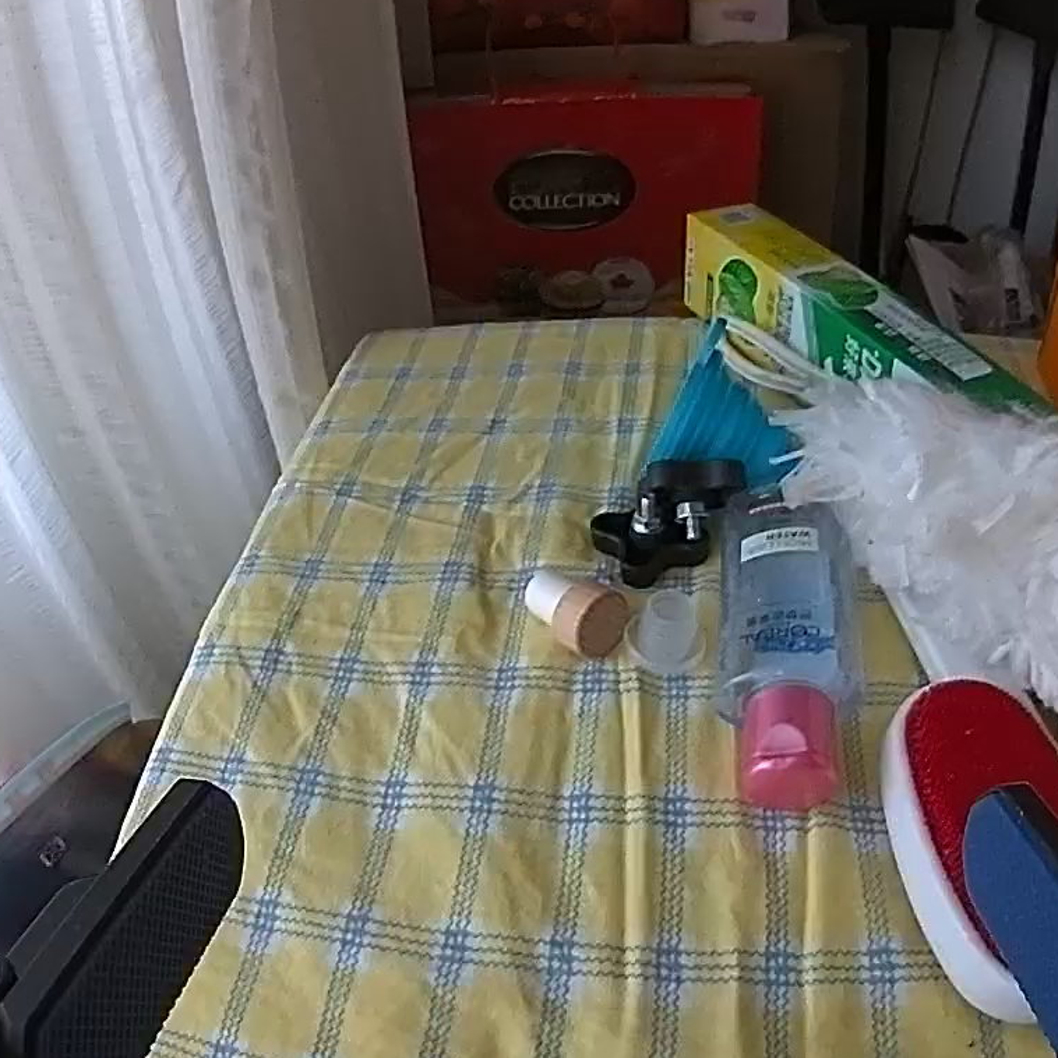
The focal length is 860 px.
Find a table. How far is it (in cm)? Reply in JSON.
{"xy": [466, 970], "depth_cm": 21.0}
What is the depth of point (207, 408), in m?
0.46
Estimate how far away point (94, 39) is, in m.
0.30
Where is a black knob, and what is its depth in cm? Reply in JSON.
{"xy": [656, 517], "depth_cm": 31.9}
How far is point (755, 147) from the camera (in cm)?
64.4
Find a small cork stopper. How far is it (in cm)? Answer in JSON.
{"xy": [577, 607], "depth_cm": 28.2}
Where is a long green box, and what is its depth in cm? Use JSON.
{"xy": [867, 316], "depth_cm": 34.5}
